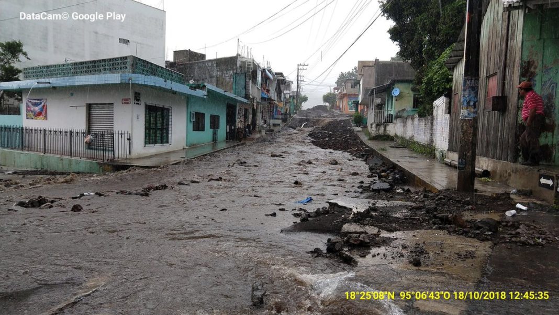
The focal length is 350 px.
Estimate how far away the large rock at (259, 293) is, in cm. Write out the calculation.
Opposite edges: (259, 282), (257, 307)
True size ≈ 22.8 cm
Size in pixels = √((259 − 257)² + (307 − 282)²) = 25 px
Distance from the camera = focal length × true size / size in pixels = 350 × 22.8 / 25 = 319.2 cm
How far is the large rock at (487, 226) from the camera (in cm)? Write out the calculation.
Opposite edges: (474, 223), (498, 228)
True size ≈ 31.1 cm
Size in pixels = √((498 − 474)² + (228 − 223)²) = 25 px
Distance from the camera = focal length × true size / size in pixels = 350 × 31.1 / 25 = 435.4 cm
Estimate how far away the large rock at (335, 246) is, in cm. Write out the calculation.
Opposite edges: (326, 245), (343, 245)
True size ≈ 20.2 cm
Size in pixels = 343 − 326 = 17 px
Distance from the camera = focal length × true size / size in pixels = 350 × 20.2 / 17 = 415.9 cm
